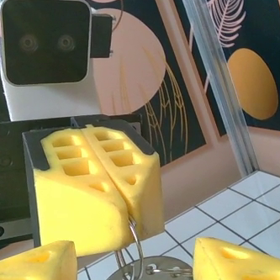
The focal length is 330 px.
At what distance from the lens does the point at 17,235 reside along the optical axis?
0.569ft

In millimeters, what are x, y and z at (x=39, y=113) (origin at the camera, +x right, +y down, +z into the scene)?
(-52, -14, 169)

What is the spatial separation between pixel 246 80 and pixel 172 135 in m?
0.224

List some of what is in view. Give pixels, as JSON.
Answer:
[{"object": "keyring", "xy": [130, 253]}]

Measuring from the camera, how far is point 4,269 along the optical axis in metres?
0.072

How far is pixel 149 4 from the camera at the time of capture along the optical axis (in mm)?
792

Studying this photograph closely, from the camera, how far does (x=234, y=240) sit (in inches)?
25.96

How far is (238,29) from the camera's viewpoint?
74.8cm

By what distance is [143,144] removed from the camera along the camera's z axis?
0.147 meters

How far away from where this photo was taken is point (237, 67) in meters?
0.810

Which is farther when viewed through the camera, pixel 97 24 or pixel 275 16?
pixel 275 16

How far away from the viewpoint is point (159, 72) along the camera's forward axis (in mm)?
825

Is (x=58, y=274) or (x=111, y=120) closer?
(x=58, y=274)

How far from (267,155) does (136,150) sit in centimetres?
79.3

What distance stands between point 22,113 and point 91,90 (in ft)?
0.126

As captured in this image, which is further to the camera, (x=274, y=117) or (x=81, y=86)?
(x=274, y=117)

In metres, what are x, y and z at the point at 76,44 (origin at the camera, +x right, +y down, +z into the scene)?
(-0.032, -0.048, 0.164)

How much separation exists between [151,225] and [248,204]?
0.694 metres
